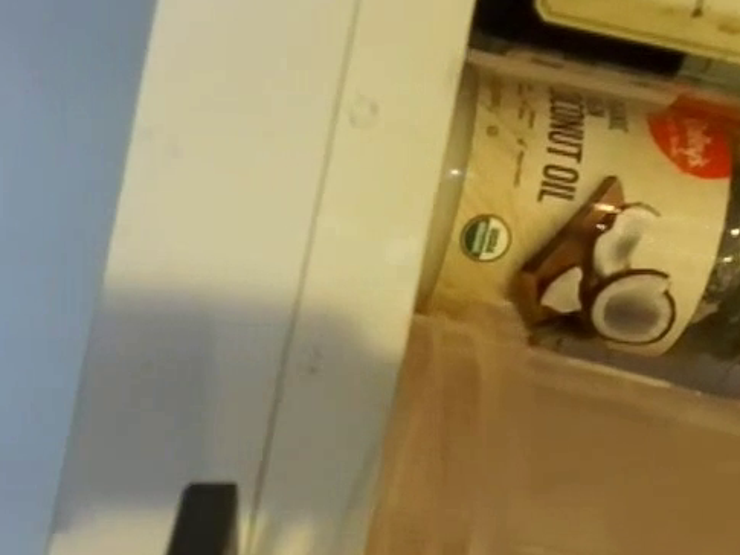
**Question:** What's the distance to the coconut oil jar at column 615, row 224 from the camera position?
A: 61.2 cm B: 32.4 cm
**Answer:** B

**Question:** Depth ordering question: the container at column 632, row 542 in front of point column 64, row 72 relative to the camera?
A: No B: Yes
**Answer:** B

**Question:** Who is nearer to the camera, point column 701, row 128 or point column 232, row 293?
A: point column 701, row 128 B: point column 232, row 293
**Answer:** B

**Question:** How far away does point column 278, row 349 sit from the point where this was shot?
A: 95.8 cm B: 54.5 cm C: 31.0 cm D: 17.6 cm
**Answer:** D

